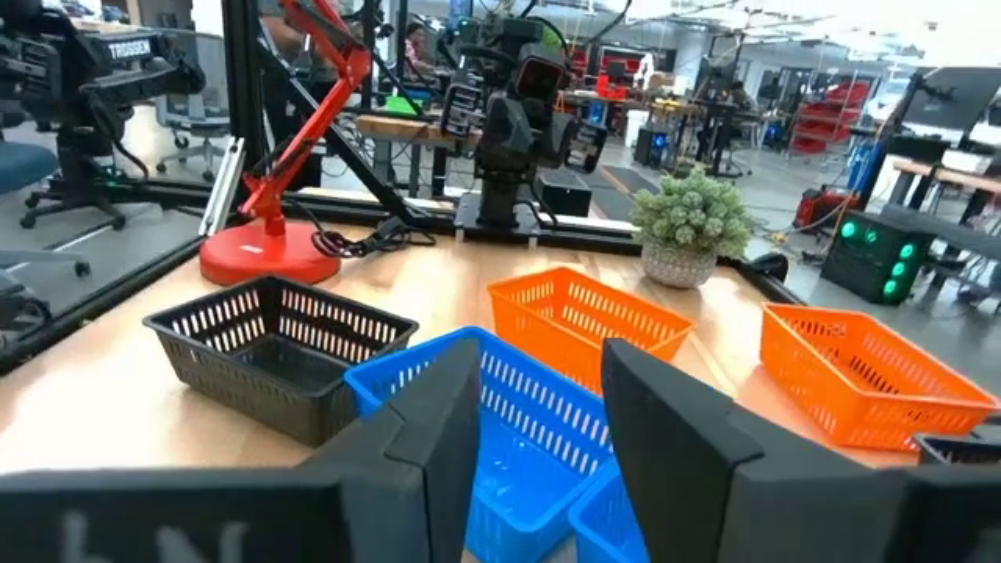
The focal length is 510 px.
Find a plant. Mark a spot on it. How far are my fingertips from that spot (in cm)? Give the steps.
Where the fingertips would meet: pixel (547, 368), depth ≈ 10.9 cm
Plant: pixel (690, 218), depth ≈ 60.9 cm
Forward = object depth − fingertip depth = 60.9 − 10.9 = 50.0 cm
Right of the fingertips ≈ 22.1 cm
Down from the fingertips ≈ -9.5 cm
Straight-line distance = √(forward² + right² + down²) = √(50.0² + 22.1² + (-9.5)²) = 55.5 cm
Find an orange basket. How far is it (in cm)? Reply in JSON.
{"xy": [856, 362], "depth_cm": 48.4}
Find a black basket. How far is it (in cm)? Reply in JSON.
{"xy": [266, 341], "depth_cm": 44.3}
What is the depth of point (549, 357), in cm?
43.9
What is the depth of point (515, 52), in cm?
60.4
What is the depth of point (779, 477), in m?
0.054
